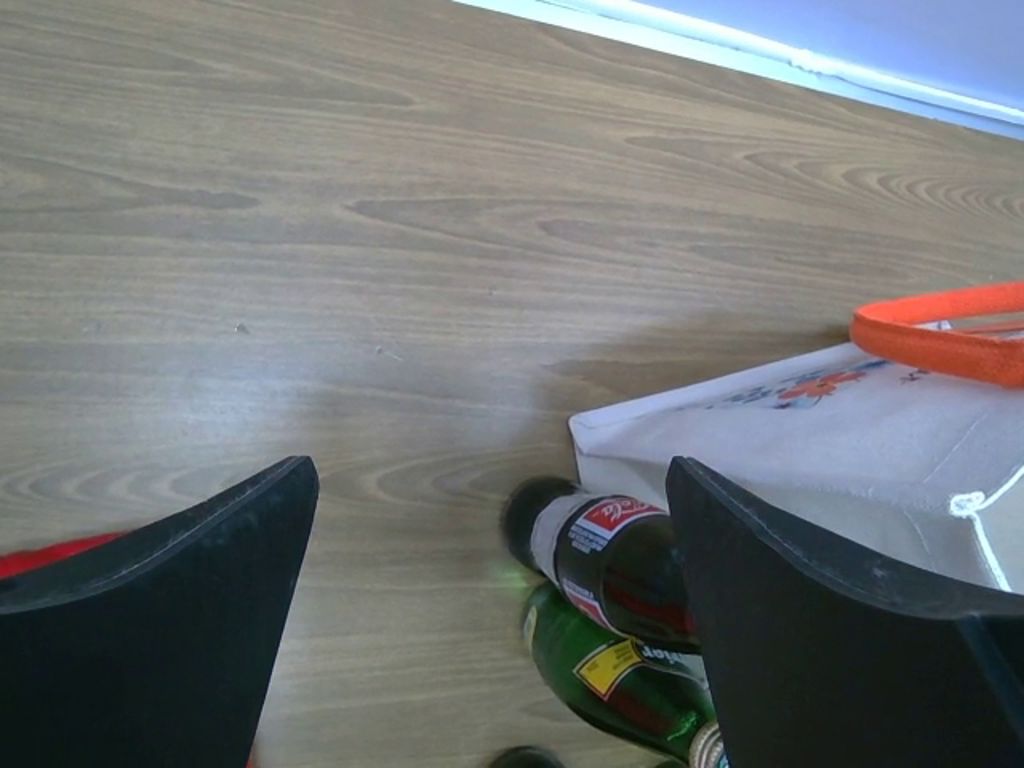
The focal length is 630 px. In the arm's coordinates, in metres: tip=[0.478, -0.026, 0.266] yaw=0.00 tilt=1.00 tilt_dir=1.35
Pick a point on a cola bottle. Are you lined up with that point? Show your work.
Cola bottle: at (605, 548)
Spot straight below the gripper: (381, 455)
Gap right in the picture: about 0.079 m
Gap up in the picture: about -0.037 m
Picture right, in the arm's axes = (cos(yaw), sin(yaw)) = (cos(0.00), sin(0.00)) = (1.000, 0.000)
Picture up, in the arm's axes = (-sin(yaw), cos(yaw)) = (0.000, 1.000)
Move = gap right * picture right + gap up * picture up = 0.079 * (1.000, 0.000) + (-0.037) * (0.000, 1.000) = (0.079, -0.037) m
New position = tip + move = (0.478, -0.026) + (0.079, -0.037) = (0.557, -0.063) m
Distance to move = sqrt(0.079^2 + (-0.037)^2) = 0.087 m
Lined up (within 0.02 m)? 0.087 >= 0.02, so no
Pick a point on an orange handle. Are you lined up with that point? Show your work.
Orange handle: at (884, 332)
Spot straight below the gripper: (381, 455)
Gap right in the picture: about 0.207 m
Gap up in the picture: about 0.057 m
Picture right, in the arm's axes = (cos(yaw), sin(yaw)) = (cos(0.00), sin(0.00)) = (1.000, 0.000)
Picture up, in the arm's axes = (-sin(yaw), cos(yaw)) = (0.000, 1.000)
Move = gap right * picture right + gap up * picture up = 0.207 * (1.000, 0.000) + 0.057 * (0.000, 1.000) = (0.207, 0.057) m
New position = tip + move = (0.478, -0.026) + (0.207, 0.057) = (0.685, 0.031) m
Distance to move = sqrt(0.207^2 + 0.057^2) = 0.215 m
Lined up (within 0.02 m)? 0.215 >= 0.02, so no
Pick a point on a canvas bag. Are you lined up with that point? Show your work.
Canvas bag: at (901, 456)
Spot straight below the gripper: (381, 455)
Gap right in the picture: about 0.149 m
Gap up in the picture: about 0.001 m
Picture right, in the arm's axes = (cos(yaw), sin(yaw)) = (cos(0.00), sin(0.00)) = (1.000, 0.000)
Picture up, in the arm's axes = (-sin(yaw), cos(yaw)) = (0.000, 1.000)
Move = gap right * picture right + gap up * picture up = 0.149 * (1.000, 0.000) + 0.001 * (0.000, 1.000) = (0.149, 0.001) m
New position = tip + move = (0.478, -0.026) + (0.149, 0.001) = (0.627, -0.025) m
Distance to move = sqrt(0.149^2 + 0.001^2) = 0.149 m
Lined up (within 0.02 m)? 0.149 >= 0.02, so no
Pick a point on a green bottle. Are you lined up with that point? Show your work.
Green bottle: at (656, 708)
Spot straight below the gripper: (381, 455)
Gap right in the picture: about 0.104 m
Gap up in the picture: about -0.108 m
Picture right, in the arm's axes = (cos(yaw), sin(yaw)) = (cos(0.00), sin(0.00)) = (1.000, 0.000)
Picture up, in the arm's axes = (-sin(yaw), cos(yaw)) = (0.000, 1.000)
Move = gap right * picture right + gap up * picture up = 0.104 * (1.000, 0.000) + (-0.108) * (0.000, 1.000) = (0.104, -0.108) m
New position = tip + move = (0.478, -0.026) + (0.104, -0.108) = (0.582, -0.134) m
Distance to move = sqrt(0.104^2 + (-0.108)^2) = 0.150 m
Lined up (within 0.02 m)? 0.150 >= 0.02, so no
